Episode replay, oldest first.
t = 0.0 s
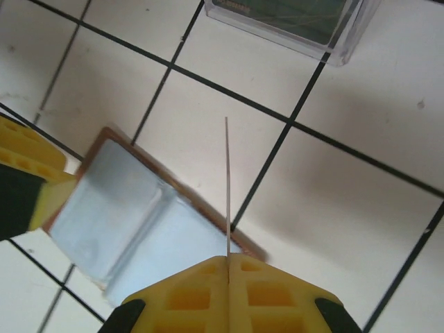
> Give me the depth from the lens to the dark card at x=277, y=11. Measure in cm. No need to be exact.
17 centimeters.
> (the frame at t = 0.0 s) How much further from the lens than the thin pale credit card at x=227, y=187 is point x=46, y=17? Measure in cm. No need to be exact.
6 centimeters.
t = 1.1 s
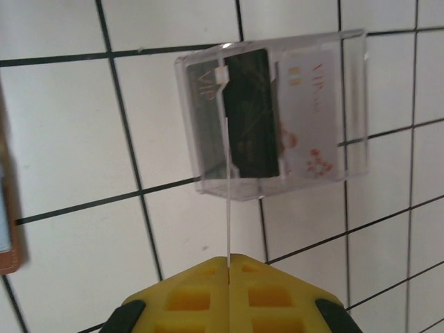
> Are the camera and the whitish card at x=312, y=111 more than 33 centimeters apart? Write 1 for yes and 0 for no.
0
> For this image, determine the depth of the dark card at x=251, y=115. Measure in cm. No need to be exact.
19 centimeters.
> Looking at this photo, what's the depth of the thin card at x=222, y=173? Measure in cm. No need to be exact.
21 centimeters.
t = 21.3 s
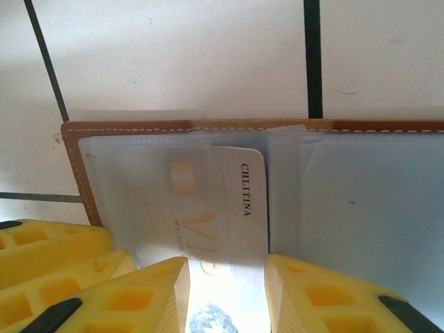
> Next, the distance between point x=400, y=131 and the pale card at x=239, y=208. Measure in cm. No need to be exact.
5 centimeters.
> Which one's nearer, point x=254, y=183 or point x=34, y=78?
Point x=254, y=183.
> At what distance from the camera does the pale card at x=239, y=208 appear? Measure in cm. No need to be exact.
9 centimeters.
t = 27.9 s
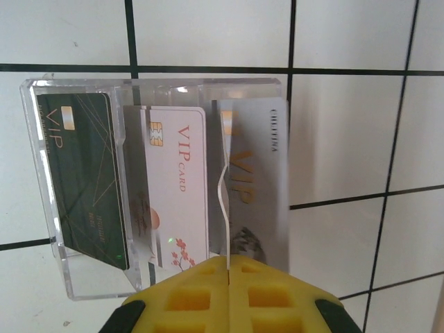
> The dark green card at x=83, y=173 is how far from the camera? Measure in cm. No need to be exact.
13 centimeters.
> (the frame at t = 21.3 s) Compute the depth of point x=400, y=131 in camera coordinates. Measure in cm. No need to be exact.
7 centimeters.
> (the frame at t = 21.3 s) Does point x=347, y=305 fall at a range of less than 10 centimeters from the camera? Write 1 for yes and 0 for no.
1
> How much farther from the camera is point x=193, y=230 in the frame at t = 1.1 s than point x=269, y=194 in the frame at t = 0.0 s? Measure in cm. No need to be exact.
5 centimeters.
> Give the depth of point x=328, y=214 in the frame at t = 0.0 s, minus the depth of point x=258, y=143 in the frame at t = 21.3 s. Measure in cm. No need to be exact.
9 centimeters.
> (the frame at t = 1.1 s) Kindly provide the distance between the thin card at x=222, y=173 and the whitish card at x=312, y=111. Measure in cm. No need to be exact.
8 centimeters.
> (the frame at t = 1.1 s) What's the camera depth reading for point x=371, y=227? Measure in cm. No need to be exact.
31 centimeters.
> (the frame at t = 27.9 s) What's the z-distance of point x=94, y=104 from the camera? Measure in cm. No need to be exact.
12 centimeters.
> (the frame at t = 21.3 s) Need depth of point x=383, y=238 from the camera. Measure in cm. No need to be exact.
8 centimeters.
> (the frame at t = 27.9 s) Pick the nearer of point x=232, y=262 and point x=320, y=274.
Point x=232, y=262.
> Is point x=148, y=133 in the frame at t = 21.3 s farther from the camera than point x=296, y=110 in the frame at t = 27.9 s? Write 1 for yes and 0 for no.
0
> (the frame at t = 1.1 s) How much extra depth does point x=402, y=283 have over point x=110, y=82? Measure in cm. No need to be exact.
16 centimeters.
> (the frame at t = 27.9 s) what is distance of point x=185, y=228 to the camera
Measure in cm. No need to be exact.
13 centimeters.
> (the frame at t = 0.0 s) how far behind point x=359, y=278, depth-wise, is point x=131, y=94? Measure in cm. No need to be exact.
5 centimeters.
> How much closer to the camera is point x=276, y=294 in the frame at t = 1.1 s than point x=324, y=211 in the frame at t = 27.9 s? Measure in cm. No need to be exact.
15 centimeters.
